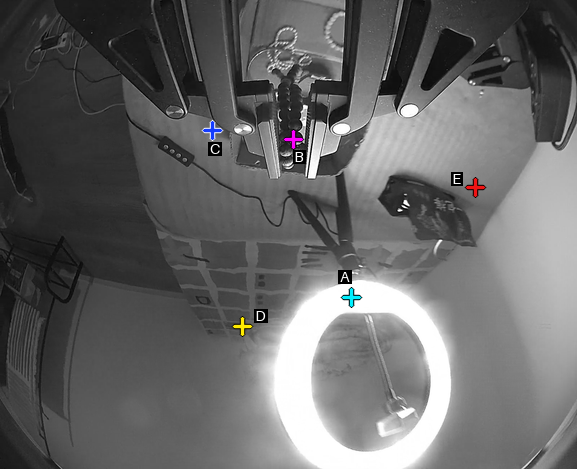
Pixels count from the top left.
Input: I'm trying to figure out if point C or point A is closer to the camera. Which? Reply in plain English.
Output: When point C and point A are compared by distance to the camera, the closer is point A.
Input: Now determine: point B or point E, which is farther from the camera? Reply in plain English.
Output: Depth comparison of point B and point E: the farther is point E.
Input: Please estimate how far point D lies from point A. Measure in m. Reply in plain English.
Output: distance from point D to point A is roughly 1.007 meters
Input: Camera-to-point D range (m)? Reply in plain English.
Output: Relative to the camera, point D sits at a depth of 1.095 meters.
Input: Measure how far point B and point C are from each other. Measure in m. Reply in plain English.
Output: The straight-line distance between point B and point C is 0.270 meters.
